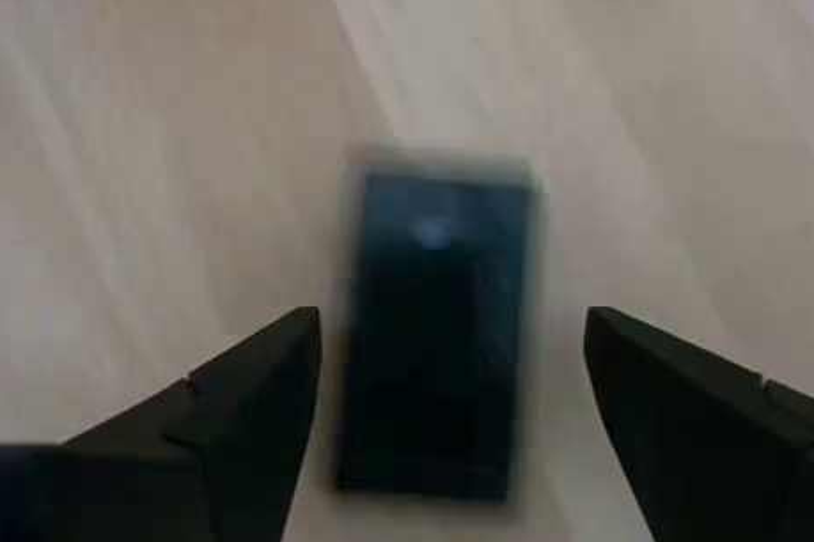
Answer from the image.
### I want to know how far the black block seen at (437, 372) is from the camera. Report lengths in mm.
117

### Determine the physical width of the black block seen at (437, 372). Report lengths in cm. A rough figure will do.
4

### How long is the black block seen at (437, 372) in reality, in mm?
67

